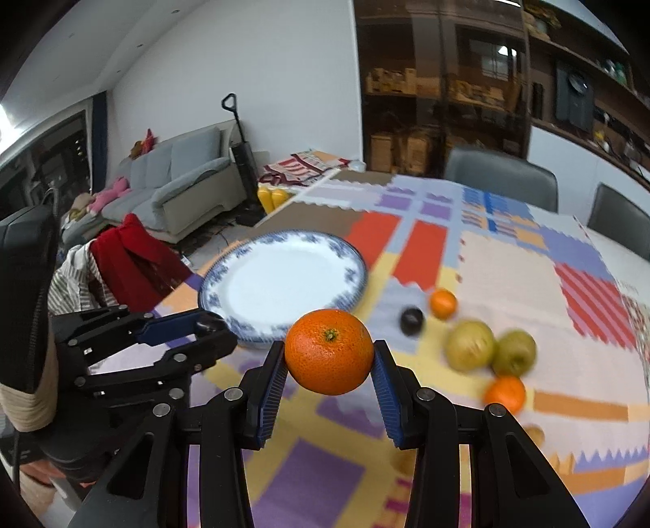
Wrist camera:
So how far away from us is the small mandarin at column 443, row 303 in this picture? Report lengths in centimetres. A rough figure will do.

Looks like 24 centimetres.

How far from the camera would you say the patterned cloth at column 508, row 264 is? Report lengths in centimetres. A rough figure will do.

Maybe 32 centimetres.

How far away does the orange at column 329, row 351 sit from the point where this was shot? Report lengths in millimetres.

It's 98 millimetres away.

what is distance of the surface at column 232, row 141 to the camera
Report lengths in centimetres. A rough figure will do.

I'd say 173 centimetres.

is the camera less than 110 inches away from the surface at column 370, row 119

Yep.

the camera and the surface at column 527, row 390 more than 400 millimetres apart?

Nope.

